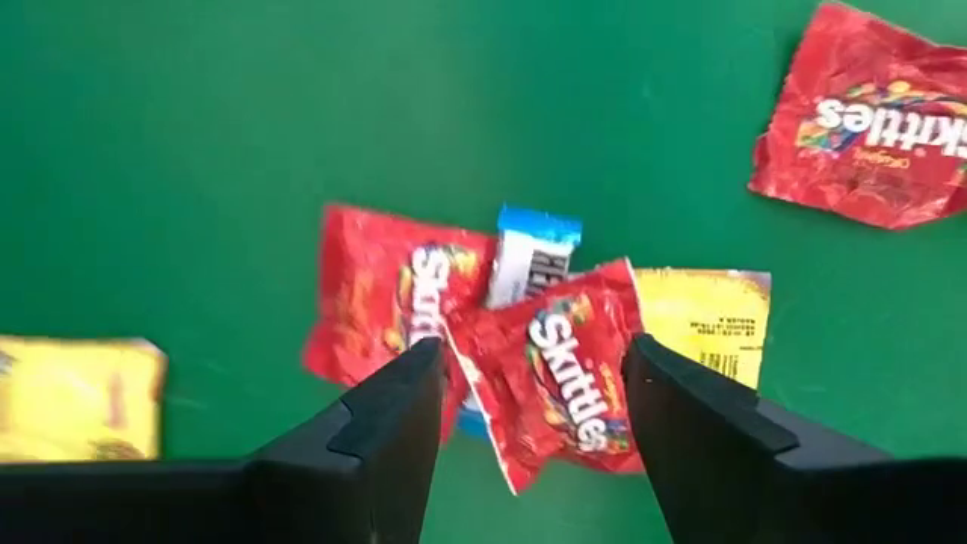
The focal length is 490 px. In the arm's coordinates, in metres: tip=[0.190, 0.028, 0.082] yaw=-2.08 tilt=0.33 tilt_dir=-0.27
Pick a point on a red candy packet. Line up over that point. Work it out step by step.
Red candy packet: pixel (541, 346)
Spot straight below the gripper: (537, 315)
Offset right in the image ≈ 0.001 m
Offset up in the image ≈ -0.011 m
Image right, in the arm's axes = (cos(yaw), sin(yaw)) = (cos(-2.08), sin(-2.08)) = (-0.487, -0.873)
Image up, in the arm's axes = (-sin(yaw), cos(yaw)) = (0.873, -0.487)
Move = offset right × image right + offset up × image up = 0.001 × (-0.487, -0.873) + (-0.011) × (0.873, -0.487) = (-0.010, 0.004) m
Target = tip + move = (0.190, 0.028) + (-0.010, 0.004) = (0.180, 0.032) m
Distance to move = √((-0.010)² + 0.004²) = 0.011 m
Already lined up (within 0.02 m)? 0.011 < 0.02, so yes
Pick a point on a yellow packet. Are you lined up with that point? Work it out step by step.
Yellow packet: pixel (703, 304)
Spot straight below the gripper: (537, 315)
Offset right in the image ≈ 0.065 m
Offset up in the image ≈ 0.003 m
Image right, in the arm's axes = (cos(yaw), sin(yaw)) = (cos(-2.08), sin(-2.08)) = (-0.487, -0.873)
Image up, in the arm's axes = (-sin(yaw), cos(yaw)) = (0.873, -0.487)
Move = offset right × image right + offset up × image up = 0.065 × (-0.487, -0.873) + 0.003 × (0.873, -0.487) = (-0.029, -0.058) m
Target = tip + move = (0.190, 0.028) + (-0.029, -0.058) = (0.161, -0.030) m
Distance to move = √((-0.029)² + (-0.058)²) = 0.065 m
Lined up (within 0.02 m)? 0.065 ≥ 0.02, so no
